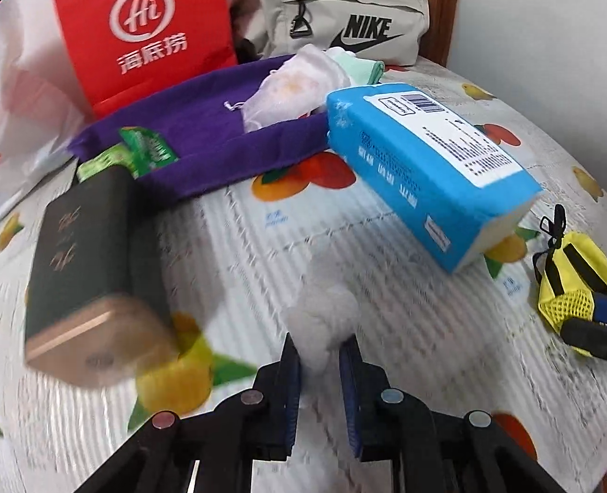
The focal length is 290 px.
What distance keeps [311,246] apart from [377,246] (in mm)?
44

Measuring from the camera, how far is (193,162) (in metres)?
0.196

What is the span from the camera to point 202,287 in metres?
0.172

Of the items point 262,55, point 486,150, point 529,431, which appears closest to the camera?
point 529,431

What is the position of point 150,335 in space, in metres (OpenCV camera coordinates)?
(-0.073, 0.041, 0.118)

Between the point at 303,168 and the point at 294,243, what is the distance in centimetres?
7.7

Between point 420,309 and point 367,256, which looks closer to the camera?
point 420,309

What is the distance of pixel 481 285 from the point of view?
0.161m

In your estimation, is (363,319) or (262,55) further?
(262,55)

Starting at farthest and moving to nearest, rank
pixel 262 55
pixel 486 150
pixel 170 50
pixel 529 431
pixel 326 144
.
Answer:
pixel 262 55
pixel 170 50
pixel 326 144
pixel 486 150
pixel 529 431

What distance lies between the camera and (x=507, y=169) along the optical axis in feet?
0.486

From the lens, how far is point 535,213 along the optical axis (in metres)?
0.201

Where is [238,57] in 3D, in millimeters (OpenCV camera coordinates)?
(-114, -322, 403)

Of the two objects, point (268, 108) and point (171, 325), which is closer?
point (171, 325)

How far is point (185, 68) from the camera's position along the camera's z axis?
322 mm

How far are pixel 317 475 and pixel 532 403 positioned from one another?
13.2 centimetres

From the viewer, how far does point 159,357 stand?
0.439 feet

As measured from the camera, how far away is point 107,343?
0.105 meters

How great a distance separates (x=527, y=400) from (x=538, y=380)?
0.016 meters

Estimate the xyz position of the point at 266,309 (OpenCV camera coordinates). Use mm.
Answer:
(-21, 36, 161)

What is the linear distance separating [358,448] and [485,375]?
111 mm

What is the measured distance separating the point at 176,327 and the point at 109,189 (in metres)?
0.094

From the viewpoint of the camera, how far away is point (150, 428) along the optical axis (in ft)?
0.195
